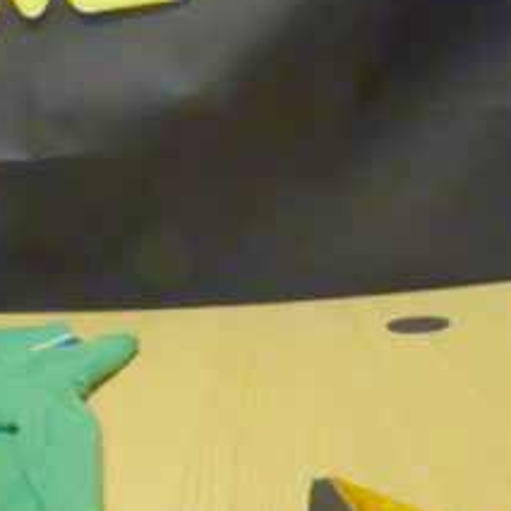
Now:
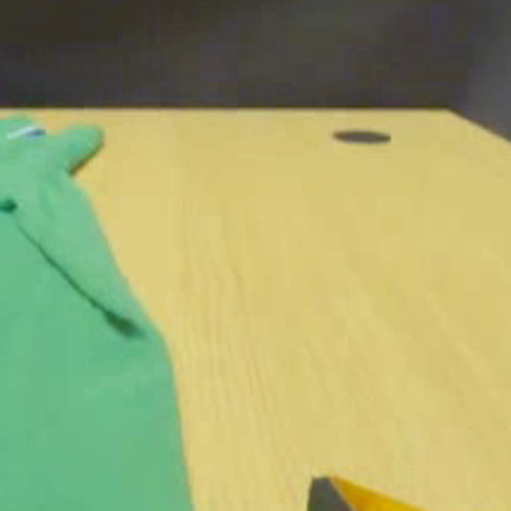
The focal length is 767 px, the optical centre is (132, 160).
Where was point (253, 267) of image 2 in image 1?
[253, 506]
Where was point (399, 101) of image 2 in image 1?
[466, 279]
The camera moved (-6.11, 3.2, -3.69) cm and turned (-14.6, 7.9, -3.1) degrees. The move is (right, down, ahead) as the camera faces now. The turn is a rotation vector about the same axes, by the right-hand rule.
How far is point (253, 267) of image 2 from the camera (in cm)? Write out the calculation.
Same point in image 1: (253, 506)
Lens distortion: too large to triangulate
Depth ≈ 39.1 cm
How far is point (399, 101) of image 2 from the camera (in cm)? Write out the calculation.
Same point in image 1: (466, 279)
Lens distortion: too large to triangulate
Depth ≈ 85.3 cm
